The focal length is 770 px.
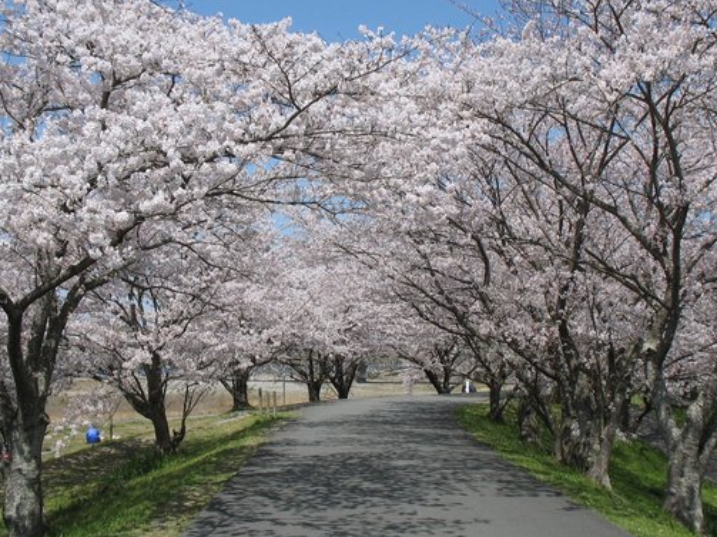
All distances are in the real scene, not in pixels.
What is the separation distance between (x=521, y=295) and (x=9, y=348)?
9.04m

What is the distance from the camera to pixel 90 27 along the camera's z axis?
8.42 m

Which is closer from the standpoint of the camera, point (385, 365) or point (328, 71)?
point (328, 71)

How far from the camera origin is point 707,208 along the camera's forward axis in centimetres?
1294

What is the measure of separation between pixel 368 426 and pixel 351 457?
6.16 m

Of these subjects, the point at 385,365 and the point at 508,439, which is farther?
the point at 385,365

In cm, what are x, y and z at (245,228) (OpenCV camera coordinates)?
(-174, -62, 1198)

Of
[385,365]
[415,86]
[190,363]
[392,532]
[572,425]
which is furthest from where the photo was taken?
[385,365]

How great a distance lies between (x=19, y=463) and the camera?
10.3 m

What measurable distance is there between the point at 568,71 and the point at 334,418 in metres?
15.0

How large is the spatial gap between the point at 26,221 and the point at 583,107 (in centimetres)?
768

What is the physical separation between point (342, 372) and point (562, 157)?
88.2 feet

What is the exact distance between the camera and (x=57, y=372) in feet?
58.5

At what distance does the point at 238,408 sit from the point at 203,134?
1063 inches

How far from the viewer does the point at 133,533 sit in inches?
322

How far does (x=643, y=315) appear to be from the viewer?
43.6ft

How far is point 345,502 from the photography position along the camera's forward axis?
9724mm

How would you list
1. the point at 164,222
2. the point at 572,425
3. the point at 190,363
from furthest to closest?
the point at 190,363, the point at 572,425, the point at 164,222

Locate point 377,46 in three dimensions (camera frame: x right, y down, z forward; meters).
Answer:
(0.22, -2.62, 8.94)

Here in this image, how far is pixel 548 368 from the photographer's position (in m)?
16.3

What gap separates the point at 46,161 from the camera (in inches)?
288

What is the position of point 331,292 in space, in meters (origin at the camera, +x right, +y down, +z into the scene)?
(-1.24, 1.10, 35.70)

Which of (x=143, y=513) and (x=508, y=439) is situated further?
(x=508, y=439)
